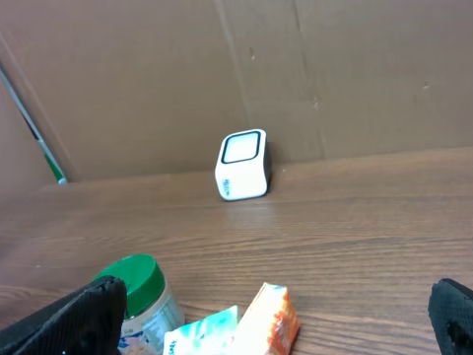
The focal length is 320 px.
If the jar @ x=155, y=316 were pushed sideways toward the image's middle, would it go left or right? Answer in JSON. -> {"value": "right"}
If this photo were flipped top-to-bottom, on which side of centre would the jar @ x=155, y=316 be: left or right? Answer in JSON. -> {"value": "left"}
